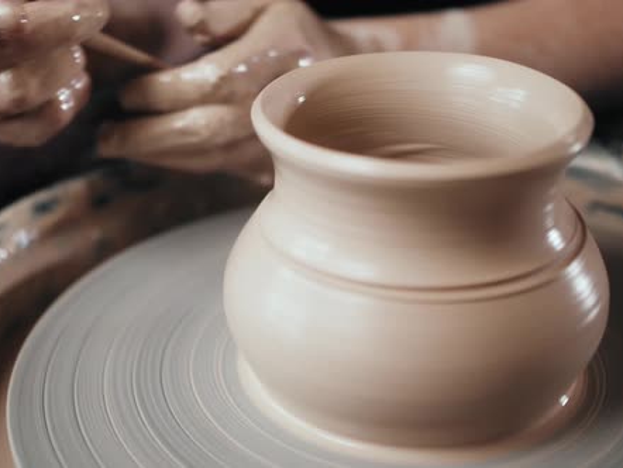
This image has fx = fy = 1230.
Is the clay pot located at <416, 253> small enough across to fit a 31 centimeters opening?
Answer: Yes
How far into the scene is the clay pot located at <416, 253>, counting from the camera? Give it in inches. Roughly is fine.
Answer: 21 inches
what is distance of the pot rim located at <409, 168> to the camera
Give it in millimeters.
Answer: 516 millimeters
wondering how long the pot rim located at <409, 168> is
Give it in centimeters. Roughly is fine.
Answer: 14 centimeters
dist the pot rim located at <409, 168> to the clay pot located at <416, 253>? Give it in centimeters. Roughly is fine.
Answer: 5 centimeters
